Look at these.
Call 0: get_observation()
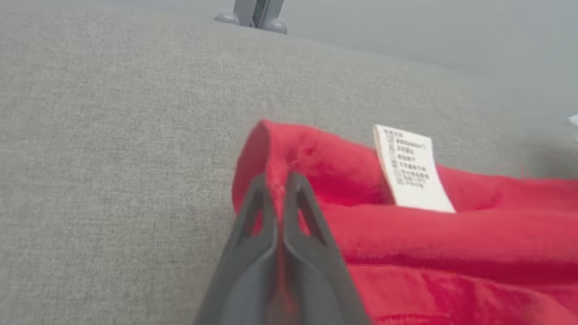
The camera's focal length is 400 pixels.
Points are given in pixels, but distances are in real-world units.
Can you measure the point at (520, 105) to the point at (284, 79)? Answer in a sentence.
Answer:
They're about 23.4 centimetres apart.
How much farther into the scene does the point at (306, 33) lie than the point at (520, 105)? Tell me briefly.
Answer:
Looks like 27.0 centimetres.
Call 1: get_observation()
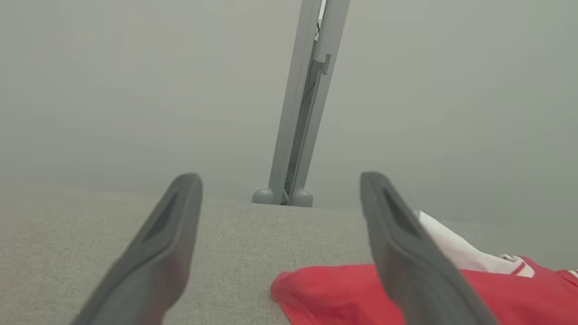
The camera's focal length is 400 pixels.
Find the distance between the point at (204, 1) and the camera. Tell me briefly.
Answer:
Around 58.0 centimetres.
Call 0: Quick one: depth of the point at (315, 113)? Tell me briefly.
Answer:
Approximately 24.4 centimetres.
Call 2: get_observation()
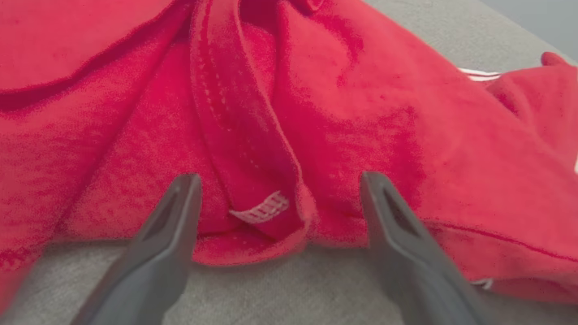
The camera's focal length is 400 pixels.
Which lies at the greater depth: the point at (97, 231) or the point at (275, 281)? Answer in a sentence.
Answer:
The farther one is the point at (275, 281).
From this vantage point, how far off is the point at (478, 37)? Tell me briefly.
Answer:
39.4 centimetres.
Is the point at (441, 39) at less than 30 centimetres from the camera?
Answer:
Nope
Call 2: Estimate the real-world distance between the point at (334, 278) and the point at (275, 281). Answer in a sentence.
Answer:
They're about 2.2 centimetres apart.
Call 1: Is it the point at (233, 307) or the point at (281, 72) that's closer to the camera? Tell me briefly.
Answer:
Closer: the point at (233, 307)
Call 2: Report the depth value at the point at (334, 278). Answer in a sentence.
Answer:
I'd say 14.8 centimetres.
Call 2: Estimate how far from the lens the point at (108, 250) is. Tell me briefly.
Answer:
12.5 centimetres.
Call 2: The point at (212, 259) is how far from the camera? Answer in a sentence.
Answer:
I'd estimate 12.9 centimetres.
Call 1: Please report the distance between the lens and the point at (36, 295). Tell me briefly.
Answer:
About 27.6 centimetres from the camera.
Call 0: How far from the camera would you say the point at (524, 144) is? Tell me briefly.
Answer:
Looks like 30.3 centimetres.
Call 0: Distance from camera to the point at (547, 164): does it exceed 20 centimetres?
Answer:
Yep
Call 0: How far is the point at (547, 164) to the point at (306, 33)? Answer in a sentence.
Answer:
I'd say 43.0 centimetres.
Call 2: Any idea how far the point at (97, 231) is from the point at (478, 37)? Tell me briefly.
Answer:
Best guess: 39.7 centimetres.
